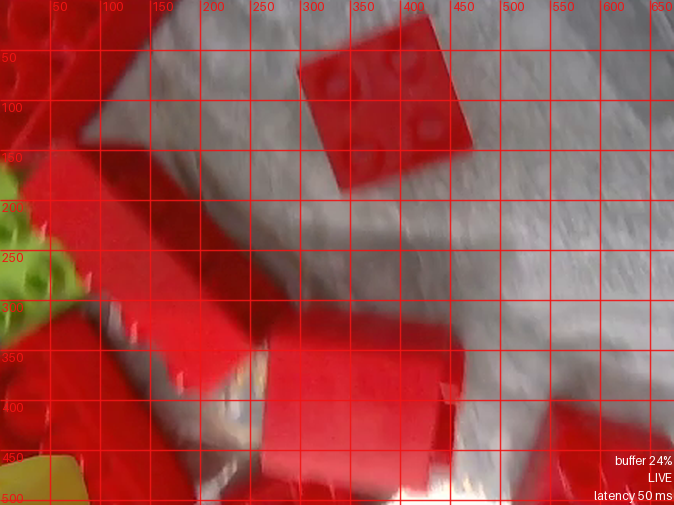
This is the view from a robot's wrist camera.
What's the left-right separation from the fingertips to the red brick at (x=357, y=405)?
Left by 0.005 m.
